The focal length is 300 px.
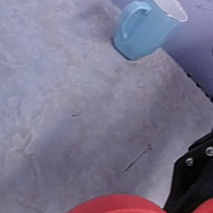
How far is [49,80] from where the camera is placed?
36.6cm

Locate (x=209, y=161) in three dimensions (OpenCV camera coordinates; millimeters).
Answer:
(75, 38, 208)

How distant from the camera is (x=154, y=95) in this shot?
1.589ft

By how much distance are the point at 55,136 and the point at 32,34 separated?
15.4 cm

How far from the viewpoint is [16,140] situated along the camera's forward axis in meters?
0.29

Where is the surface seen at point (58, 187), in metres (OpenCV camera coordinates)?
(-0.047, 0.081, 0.295)

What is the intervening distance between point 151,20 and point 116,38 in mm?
77

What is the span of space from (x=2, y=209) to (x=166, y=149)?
0.25 metres

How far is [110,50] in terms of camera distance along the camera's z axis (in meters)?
0.48

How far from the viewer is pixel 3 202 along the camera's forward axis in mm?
251

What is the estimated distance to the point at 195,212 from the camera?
0.16 meters

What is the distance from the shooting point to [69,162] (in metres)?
0.32

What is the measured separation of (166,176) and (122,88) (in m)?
0.14

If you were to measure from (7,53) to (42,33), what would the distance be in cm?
7.6

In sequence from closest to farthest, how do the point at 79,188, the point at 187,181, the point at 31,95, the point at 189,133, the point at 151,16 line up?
the point at 187,181 → the point at 79,188 → the point at 31,95 → the point at 151,16 → the point at 189,133

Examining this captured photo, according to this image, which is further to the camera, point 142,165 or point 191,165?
point 142,165

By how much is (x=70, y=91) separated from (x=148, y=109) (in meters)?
0.13

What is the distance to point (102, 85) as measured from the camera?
42.1 centimetres

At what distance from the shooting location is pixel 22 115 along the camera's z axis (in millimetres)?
316

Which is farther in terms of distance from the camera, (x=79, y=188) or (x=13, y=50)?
(x=13, y=50)

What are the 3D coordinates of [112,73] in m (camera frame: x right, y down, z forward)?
(0.009, -0.048, 0.447)

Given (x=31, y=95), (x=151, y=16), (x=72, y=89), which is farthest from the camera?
(x=151, y=16)

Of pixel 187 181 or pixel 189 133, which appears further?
pixel 189 133
